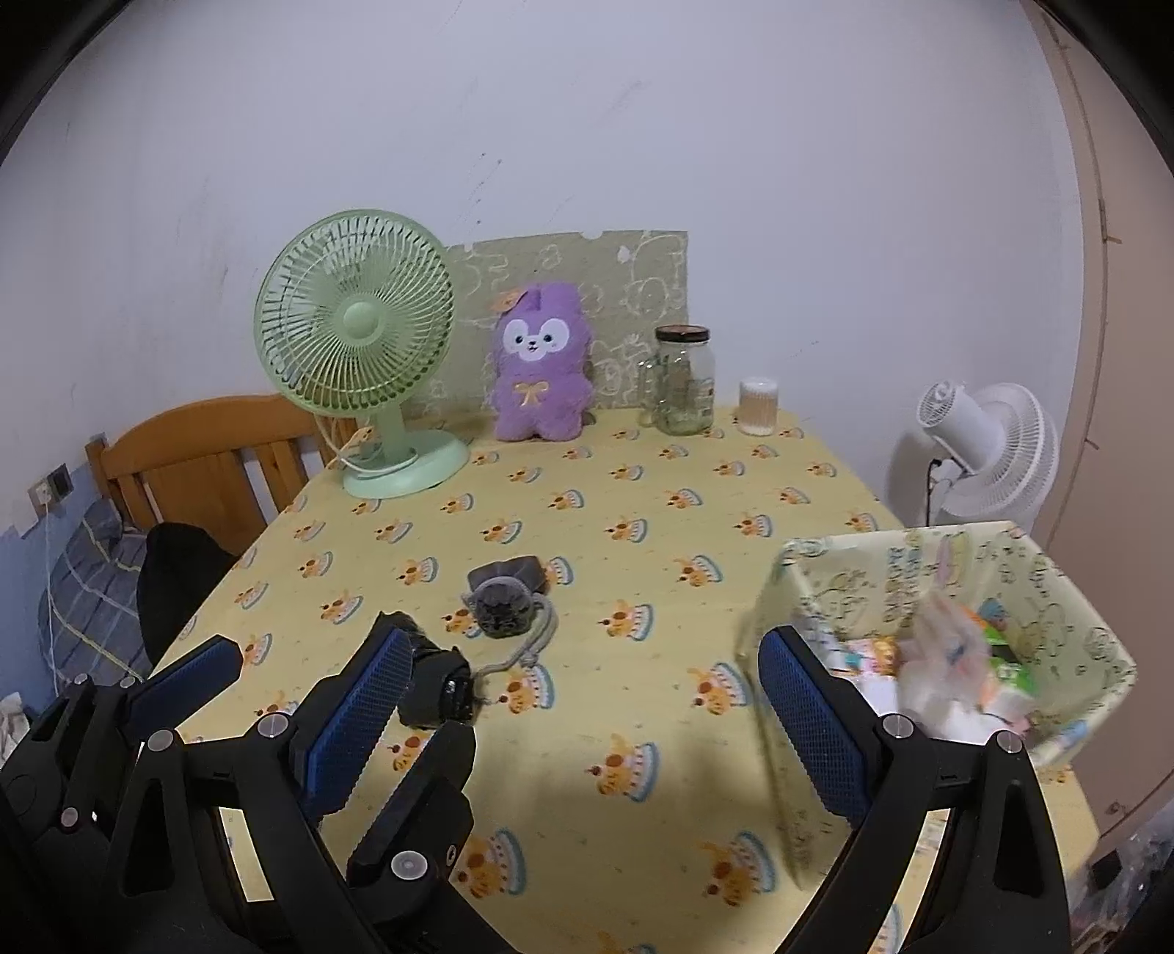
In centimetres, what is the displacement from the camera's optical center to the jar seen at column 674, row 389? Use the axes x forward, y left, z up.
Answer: (57.3, -11.9, 15.3)
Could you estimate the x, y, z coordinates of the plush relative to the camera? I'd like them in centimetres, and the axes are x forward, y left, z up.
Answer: (57.7, 5.2, 14.8)
